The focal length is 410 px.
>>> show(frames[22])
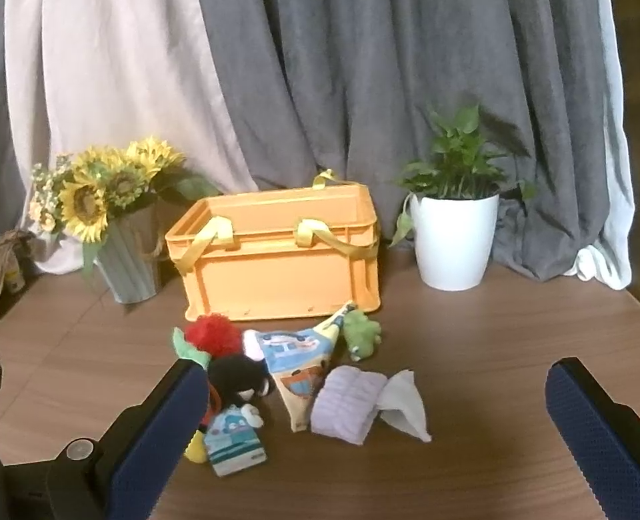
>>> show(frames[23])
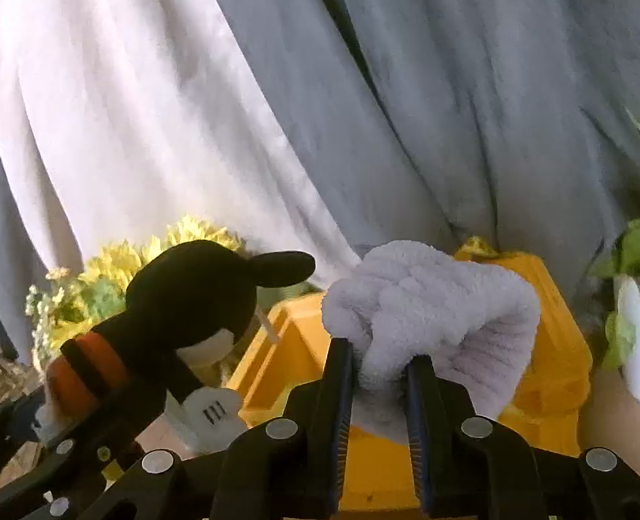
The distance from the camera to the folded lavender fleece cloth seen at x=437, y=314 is 0.102 meters.
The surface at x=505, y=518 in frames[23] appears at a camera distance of 0.049 meters.
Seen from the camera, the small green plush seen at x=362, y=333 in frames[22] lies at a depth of 0.481 meters.
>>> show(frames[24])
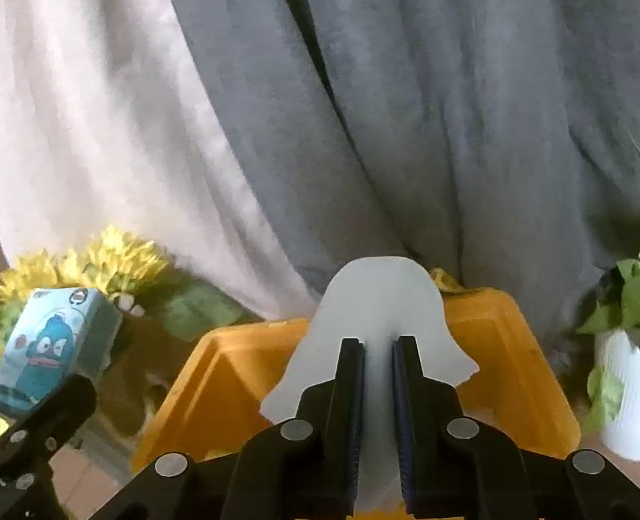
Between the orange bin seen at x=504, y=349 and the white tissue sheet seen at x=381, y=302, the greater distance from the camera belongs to the orange bin.
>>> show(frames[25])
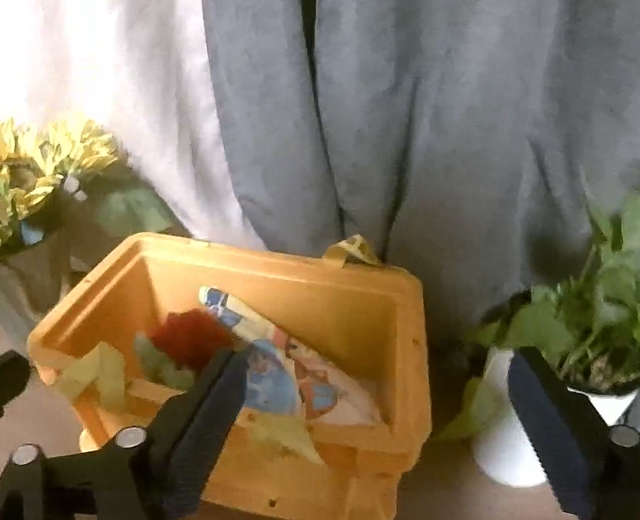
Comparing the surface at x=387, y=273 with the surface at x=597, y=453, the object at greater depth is the surface at x=387, y=273.
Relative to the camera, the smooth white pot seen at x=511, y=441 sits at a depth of 0.286 meters.
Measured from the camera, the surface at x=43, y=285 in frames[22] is 0.756 meters away.
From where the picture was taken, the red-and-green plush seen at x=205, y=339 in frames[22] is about 0.456 meters away.
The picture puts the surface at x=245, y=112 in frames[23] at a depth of 0.479 meters.
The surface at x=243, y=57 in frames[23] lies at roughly 0.464 meters from the camera.
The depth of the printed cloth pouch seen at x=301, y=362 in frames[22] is 0.445 meters.
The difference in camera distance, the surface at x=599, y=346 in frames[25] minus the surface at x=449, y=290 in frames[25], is -0.116 meters.
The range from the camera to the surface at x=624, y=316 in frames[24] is 0.183 meters.
